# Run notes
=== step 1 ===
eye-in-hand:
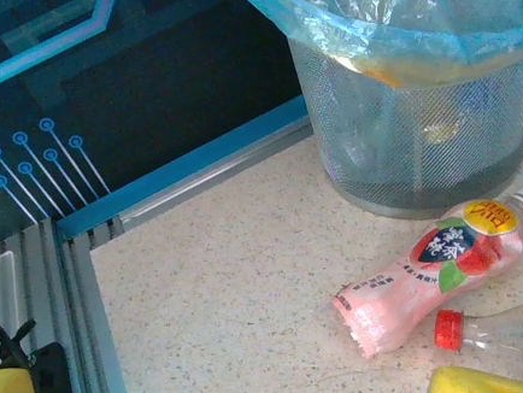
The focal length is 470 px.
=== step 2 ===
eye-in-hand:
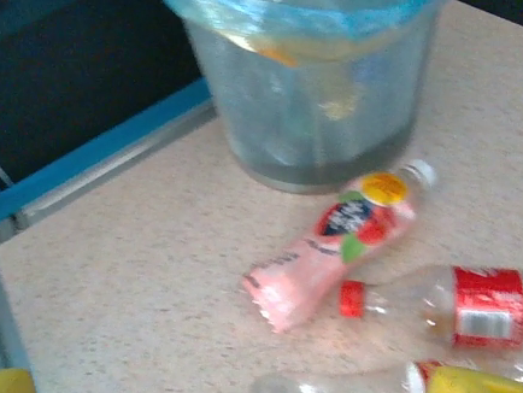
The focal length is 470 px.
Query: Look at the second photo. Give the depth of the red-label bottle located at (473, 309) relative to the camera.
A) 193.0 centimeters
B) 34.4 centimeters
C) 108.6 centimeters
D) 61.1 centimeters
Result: B
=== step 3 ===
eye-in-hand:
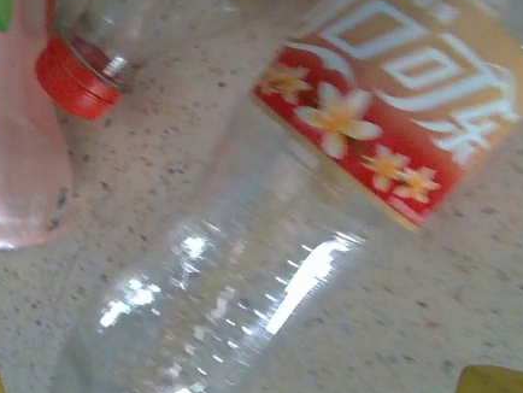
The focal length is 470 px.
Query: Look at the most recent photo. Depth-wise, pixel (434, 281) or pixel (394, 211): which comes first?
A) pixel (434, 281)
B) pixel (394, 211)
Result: B
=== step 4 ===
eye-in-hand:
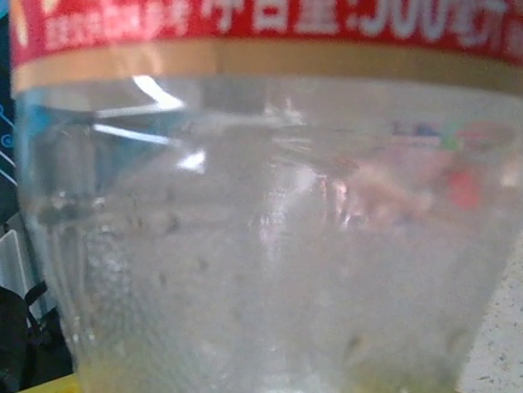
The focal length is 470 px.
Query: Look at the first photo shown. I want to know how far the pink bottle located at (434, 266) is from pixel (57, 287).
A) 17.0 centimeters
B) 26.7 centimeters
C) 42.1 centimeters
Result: C
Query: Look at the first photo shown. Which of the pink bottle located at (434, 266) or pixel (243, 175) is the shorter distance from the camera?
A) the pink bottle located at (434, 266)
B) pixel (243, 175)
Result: A
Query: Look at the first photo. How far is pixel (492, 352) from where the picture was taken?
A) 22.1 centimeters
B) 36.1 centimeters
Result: B
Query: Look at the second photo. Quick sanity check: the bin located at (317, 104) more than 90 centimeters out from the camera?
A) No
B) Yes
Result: A
